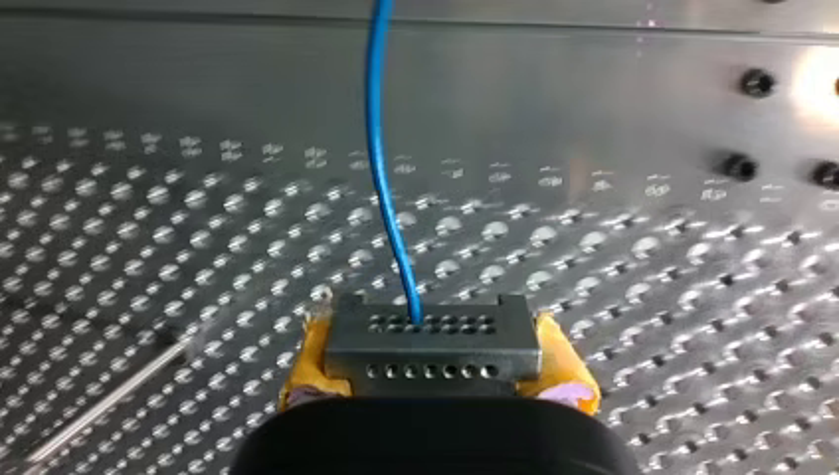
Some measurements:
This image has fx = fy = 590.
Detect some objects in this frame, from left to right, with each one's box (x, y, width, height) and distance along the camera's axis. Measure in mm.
- metal rod: [24, 338, 166, 137]; 234 mm
- black screw: [722, 154, 38, 28]; 219 mm
- black screw: [740, 67, 38, 32]; 208 mm

